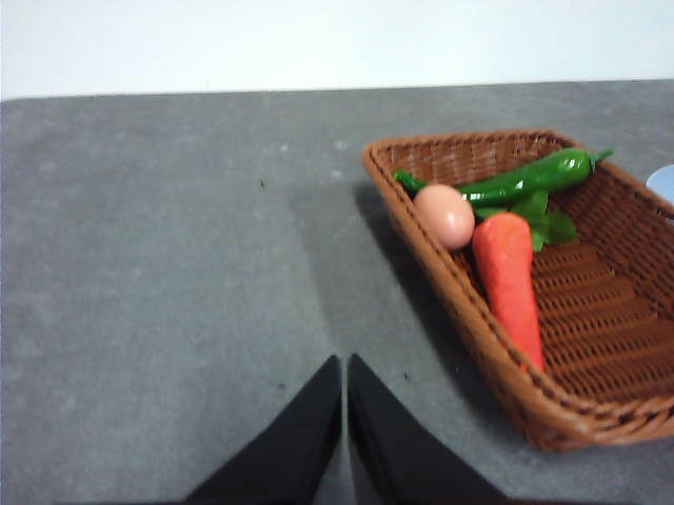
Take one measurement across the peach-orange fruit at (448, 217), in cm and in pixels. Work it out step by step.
Actual span ≈ 5.4 cm
Endpoints: (423, 188), (469, 240)
Span in the image = sqrt((469 - 423)^2 + (240 - 188)^2) = 69 px
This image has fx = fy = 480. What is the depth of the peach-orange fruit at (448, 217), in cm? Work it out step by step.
Distance = focal length * actual span / span in the image = 480 * 5.4 / 69 = 37.6 cm
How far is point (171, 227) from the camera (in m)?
0.42
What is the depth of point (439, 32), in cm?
71.8
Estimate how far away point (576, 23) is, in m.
0.75
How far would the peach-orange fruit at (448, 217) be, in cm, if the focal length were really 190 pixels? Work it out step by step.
Distance = focal length * actual span / span in the image = 190 * 5.4 / 69 = 14.9 cm
